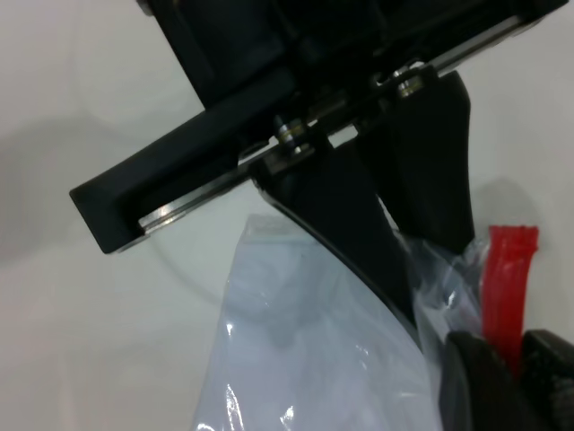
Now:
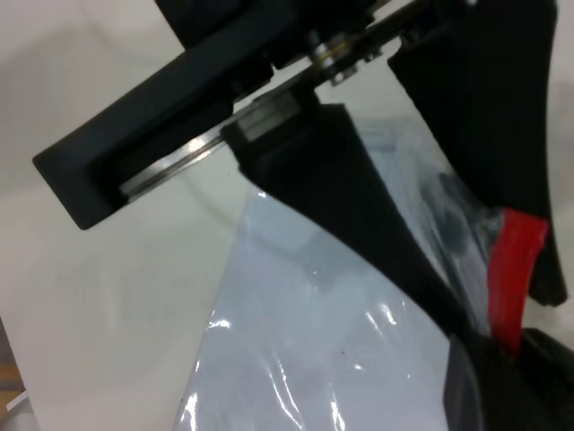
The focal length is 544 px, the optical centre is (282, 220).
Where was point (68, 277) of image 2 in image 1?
[26, 388]
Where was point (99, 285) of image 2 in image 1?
[58, 398]
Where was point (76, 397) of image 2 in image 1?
out of view
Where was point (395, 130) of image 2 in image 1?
hidden
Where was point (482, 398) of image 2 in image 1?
on the gripper
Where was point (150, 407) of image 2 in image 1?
out of view
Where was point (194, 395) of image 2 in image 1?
out of view
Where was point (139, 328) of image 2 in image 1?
out of view
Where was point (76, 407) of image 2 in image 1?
out of view
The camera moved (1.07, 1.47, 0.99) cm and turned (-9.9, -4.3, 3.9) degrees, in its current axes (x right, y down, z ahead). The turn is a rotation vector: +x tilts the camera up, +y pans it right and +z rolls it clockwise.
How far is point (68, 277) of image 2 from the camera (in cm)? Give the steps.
Same point in image 1: (26, 388)
Lens distortion: small
Corrected for the turn = (26, 388) rotated by (9.9, 4.3, -3.9) degrees = (91, 300)
Disparity in x = 91 − 68 = 23 px
Pixels from centre = 91 − 282 = -191 px
Depth = (focal length × move right − pixels from centre × move ahead) ÷ disparity = (544 × 1.07 − (-191) × 0.99) ÷ 23 = (582.08 − (-189.09)) ÷ 23 = 771.17 ÷ 23 = 33.5 cm
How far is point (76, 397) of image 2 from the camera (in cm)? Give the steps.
Same point in image 1: out of view, so can't triangulate
Depth by eye ≈ 31.3 cm
